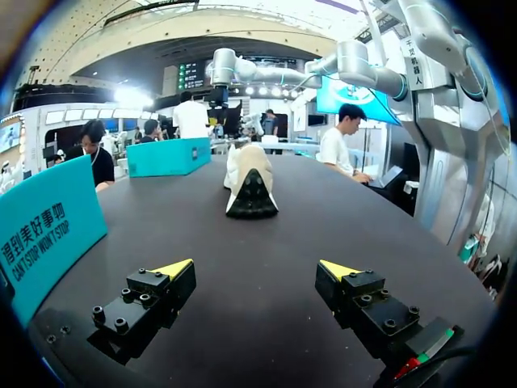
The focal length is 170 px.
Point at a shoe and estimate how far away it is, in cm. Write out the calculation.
Pixel: (252, 201)
Endpoints: (252, 145), (252, 217)
Size in pixels = 217 - 145 = 72 px
Real size: about 12.2 cm
Depth = focal length * real size / size in pixels = 170 * 12.2 / 72 = 28.8 cm
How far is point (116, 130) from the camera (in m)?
4.167
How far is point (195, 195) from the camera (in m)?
0.405
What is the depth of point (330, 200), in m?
0.381
